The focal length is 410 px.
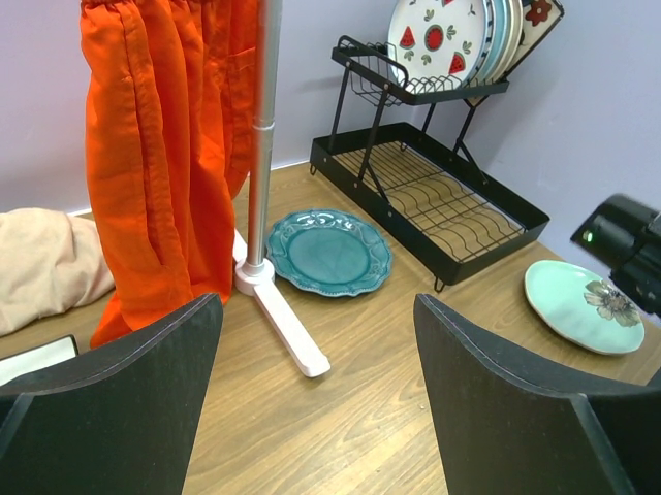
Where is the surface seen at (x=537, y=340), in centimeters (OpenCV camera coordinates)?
(31.3, 13.5, 61.5)

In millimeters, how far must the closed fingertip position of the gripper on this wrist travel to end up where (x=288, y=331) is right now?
391

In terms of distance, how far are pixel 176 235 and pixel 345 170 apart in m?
0.480

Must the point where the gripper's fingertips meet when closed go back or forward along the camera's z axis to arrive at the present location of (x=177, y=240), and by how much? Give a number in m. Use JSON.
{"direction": "forward", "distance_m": 0.172}

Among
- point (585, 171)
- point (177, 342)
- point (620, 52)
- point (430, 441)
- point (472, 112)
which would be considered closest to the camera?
point (177, 342)

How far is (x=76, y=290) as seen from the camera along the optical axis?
509 millimetres

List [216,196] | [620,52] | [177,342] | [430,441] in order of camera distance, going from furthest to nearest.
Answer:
[620,52]
[430,441]
[216,196]
[177,342]

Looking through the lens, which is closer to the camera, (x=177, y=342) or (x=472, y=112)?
(x=177, y=342)

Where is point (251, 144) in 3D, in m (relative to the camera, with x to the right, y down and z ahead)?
(-0.090, -0.119, 0.445)

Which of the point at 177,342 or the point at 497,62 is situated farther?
the point at 497,62

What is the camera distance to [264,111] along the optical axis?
41.5cm

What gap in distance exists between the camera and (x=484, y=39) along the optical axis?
24.46 inches

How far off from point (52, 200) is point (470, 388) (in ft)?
2.316

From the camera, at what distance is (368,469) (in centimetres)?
43.7

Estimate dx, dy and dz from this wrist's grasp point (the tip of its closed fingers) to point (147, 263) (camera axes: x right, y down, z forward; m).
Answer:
(-0.144, -0.010, 0.176)

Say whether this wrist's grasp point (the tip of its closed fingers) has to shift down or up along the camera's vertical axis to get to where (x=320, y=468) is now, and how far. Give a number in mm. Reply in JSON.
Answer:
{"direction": "down", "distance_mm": 213}

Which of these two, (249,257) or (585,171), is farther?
(585,171)

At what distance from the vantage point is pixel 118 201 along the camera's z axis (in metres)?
0.276

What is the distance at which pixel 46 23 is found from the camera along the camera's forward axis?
48.8 centimetres

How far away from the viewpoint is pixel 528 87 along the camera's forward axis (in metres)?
0.777

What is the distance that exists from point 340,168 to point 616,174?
49.2cm

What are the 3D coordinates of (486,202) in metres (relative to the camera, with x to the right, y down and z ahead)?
(0.323, -0.105, 0.847)

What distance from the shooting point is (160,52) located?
241mm

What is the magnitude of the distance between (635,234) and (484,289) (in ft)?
0.922

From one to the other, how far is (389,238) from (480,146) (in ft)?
1.169

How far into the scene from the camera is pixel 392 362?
544mm

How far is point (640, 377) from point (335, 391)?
469 millimetres
